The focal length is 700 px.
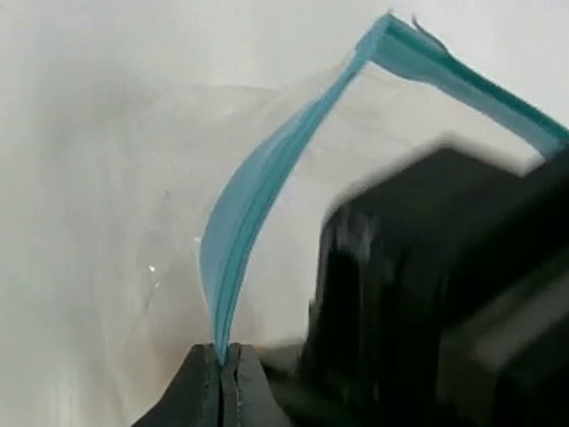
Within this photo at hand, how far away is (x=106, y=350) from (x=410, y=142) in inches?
8.24

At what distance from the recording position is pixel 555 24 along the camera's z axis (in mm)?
504

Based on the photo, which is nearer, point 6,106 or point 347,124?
point 6,106

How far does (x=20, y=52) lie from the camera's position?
0.27 meters

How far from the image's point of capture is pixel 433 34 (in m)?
0.42

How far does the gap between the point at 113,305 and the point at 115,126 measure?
2.89 inches

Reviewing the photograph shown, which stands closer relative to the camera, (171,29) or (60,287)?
(60,287)

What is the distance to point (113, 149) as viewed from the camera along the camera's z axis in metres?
0.28

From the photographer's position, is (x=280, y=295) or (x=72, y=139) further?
(x=280, y=295)

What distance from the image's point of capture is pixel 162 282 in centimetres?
29.0

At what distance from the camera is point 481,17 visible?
45.2cm

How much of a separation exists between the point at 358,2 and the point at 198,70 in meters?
0.11

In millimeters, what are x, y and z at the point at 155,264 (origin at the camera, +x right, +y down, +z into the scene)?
(-54, 22, 289)

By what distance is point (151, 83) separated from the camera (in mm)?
299

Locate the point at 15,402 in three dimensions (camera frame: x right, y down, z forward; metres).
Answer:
(-0.099, 0.070, 0.246)

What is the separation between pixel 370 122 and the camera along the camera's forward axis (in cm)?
37.9

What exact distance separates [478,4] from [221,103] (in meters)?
0.21

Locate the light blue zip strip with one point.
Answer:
[262, 185]
